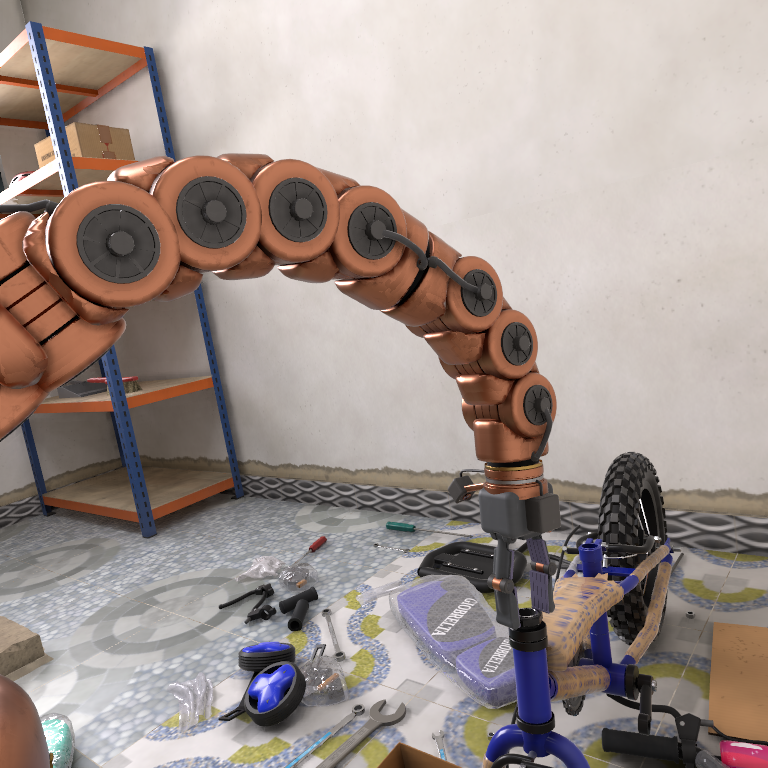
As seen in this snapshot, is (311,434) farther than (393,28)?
Yes

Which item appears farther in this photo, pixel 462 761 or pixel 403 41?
pixel 403 41

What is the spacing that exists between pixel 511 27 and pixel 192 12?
1.294 metres

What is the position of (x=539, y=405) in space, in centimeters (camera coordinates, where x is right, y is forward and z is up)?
(15.9, 64.1, -2.2)

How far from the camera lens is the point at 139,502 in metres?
2.285

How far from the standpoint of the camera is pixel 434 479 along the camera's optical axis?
2.009 meters

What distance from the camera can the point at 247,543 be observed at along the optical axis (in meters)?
2.085

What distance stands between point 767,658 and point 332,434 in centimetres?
147.5

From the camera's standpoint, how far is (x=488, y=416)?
0.667 metres

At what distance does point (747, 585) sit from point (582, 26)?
1.300 meters

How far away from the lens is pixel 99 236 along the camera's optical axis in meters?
0.421

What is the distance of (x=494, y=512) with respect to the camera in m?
0.669

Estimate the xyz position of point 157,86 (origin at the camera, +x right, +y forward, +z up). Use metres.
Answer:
(-0.869, 2.409, 1.141)

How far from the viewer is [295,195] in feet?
1.616

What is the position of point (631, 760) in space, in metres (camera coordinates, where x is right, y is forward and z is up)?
(0.364, 0.924, -0.554)

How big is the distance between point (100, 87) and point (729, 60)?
2.418m

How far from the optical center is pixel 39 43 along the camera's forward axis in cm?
207.9

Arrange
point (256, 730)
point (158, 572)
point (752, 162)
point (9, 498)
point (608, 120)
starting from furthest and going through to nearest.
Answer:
1. point (9, 498)
2. point (158, 572)
3. point (608, 120)
4. point (752, 162)
5. point (256, 730)

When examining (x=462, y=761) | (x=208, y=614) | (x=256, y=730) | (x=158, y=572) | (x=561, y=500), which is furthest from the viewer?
(x=158, y=572)

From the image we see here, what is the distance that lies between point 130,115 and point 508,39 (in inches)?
68.03

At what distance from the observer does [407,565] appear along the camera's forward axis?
1.712 m

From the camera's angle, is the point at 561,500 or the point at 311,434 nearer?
the point at 561,500

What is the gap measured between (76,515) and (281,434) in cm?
110.6
